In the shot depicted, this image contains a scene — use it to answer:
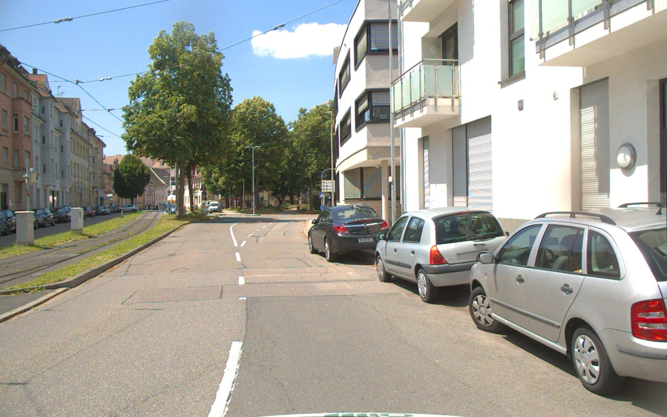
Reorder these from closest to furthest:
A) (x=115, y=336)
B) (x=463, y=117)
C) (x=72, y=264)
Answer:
(x=115, y=336), (x=463, y=117), (x=72, y=264)

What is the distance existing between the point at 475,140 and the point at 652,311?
11.2 m

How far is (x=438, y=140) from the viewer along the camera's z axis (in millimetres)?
17011

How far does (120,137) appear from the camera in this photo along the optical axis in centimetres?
5172

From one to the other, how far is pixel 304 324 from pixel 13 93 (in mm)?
55579

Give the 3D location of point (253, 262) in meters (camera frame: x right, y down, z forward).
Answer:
(-2.39, 1.53, 15.69)

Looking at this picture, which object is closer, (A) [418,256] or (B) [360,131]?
(A) [418,256]

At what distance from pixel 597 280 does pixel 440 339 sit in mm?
2368

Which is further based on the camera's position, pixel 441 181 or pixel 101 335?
pixel 441 181

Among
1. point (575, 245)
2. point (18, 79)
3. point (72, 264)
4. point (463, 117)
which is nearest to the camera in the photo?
point (575, 245)

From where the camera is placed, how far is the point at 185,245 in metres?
23.8

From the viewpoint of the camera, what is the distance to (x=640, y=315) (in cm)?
416

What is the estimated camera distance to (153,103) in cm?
5040

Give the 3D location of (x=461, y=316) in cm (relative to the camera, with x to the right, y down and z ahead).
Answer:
(177, 153, 809)

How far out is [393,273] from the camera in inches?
434

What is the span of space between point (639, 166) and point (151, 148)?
45505 mm

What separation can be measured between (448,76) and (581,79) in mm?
5397

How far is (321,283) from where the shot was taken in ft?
37.4

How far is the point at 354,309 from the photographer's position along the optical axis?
8.63 metres

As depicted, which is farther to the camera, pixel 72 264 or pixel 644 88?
pixel 72 264

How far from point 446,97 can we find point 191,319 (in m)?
9.87

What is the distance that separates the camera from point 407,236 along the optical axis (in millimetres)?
10126

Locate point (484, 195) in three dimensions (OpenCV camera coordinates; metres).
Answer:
(3.75, -0.23, 14.51)
